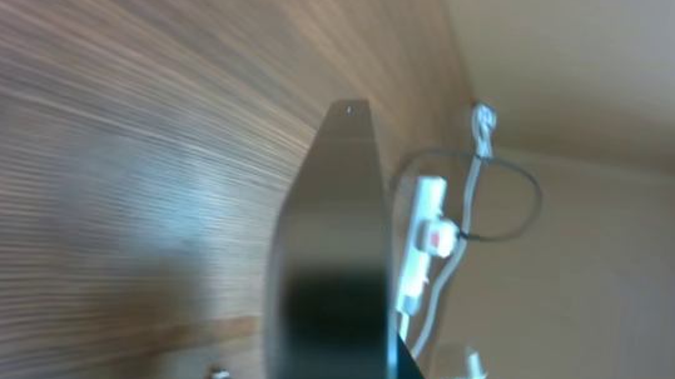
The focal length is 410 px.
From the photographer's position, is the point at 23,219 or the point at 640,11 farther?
the point at 640,11

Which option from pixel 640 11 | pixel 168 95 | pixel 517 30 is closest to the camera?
pixel 168 95

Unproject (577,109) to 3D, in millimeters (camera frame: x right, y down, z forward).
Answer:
(408, -136, 668)

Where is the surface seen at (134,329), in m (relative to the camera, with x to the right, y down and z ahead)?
(-0.100, 0.069, 0.202)

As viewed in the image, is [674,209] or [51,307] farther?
[674,209]

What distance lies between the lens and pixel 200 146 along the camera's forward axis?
217 mm

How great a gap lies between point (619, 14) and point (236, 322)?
19.47 inches

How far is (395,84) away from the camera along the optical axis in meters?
0.42

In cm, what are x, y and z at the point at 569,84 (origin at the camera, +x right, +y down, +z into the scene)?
(35.2, -16.0, 59.9)

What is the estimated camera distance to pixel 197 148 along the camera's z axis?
0.22 metres

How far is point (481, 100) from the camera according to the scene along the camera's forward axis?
75.2 cm

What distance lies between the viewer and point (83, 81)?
0.16m

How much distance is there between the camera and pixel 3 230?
148mm

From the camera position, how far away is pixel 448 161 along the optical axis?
0.68 metres

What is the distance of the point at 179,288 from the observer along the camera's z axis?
0.22 meters

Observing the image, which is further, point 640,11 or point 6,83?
point 640,11

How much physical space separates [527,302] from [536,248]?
0.12 metres

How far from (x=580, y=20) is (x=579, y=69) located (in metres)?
0.12

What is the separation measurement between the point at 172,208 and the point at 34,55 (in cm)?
8.6

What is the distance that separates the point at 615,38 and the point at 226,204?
496 mm

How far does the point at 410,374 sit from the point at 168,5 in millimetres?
187

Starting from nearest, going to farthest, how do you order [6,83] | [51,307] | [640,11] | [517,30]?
[6,83], [51,307], [640,11], [517,30]

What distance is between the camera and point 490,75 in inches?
25.57
